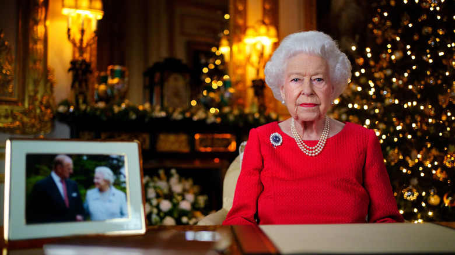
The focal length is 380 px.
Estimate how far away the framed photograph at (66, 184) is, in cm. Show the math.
Endpoints: (4, 189), (143, 189)
Physical span ~ 33.4 cm
Span in pixels = 143 - 4 = 139 px
Distance from the camera = focal length * physical span / span in pixels = 380 * 33.4 / 139 = 91.3 cm
